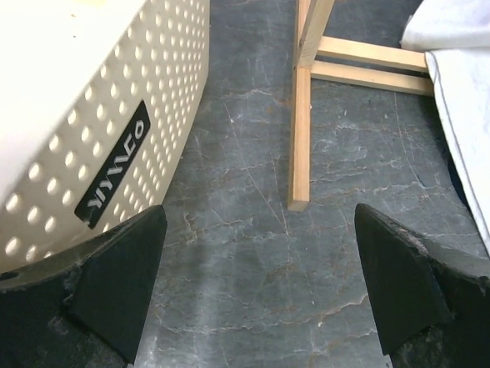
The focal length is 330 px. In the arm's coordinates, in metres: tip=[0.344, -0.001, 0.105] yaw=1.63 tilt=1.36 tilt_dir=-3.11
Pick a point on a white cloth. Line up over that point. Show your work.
White cloth: at (469, 21)
Where the gripper would land: (243, 258)
Error right in the image ≈ 0.167 m
Error up in the image ≈ 0.169 m
Image right, in the arm's axes = (cos(yaw), sin(yaw)) = (cos(1.63), sin(1.63)) = (-0.059, 0.998)
Image up, in the arm's axes = (-sin(yaw), cos(yaw)) = (-0.998, -0.059)
Move = error right · image right + error up · image up = 0.167 · (-0.059, 0.998) + 0.169 · (-0.998, -0.059) = (-0.179, 0.157) m
New position = tip + move = (0.344, -0.001) + (-0.179, 0.157) = (0.165, 0.156) m
Length of the move = √((-0.179)² + 0.157²) = 0.238 m
Lined up to begin with (within 0.02 m)? 0.238 ≥ 0.02, so no
